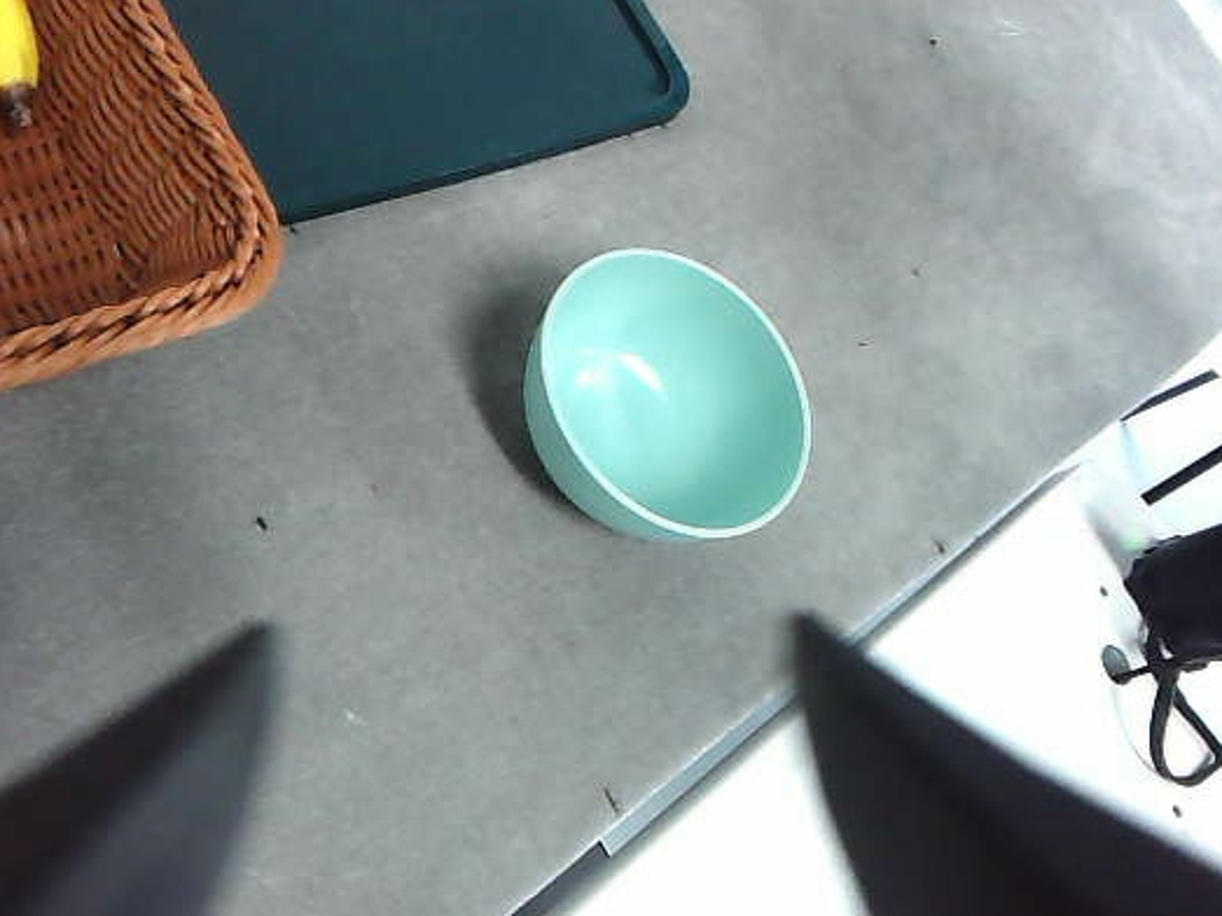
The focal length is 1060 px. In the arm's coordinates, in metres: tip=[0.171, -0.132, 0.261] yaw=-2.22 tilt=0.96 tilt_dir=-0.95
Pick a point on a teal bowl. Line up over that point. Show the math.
Teal bowl: pixel (667, 407)
Spot straight below the gripper: (220, 880)
Error right in the picture ≈ 0.162 m
Error up in the picture ≈ 0.196 m
Picture right, in the arm's axes = (cos(yaw), sin(yaw)) = (cos(-2.22), sin(-2.22)) = (-0.605, -0.797)
Picture up, in the arm's axes = (-sin(yaw), cos(yaw)) = (0.797, -0.605)
Move = error right · picture right + error up · picture up = 0.162 · (-0.605, -0.797) + 0.196 · (0.797, -0.605) = (0.058, -0.248) m
Target = tip + move = (0.171, -0.132) + (0.058, -0.248) = (0.229, -0.380) m
Distance to move = √(0.058² + (-0.248)²) = 0.255 m
Lined up before moving (within 0.02 m)? 0.255 ≥ 0.02, so no
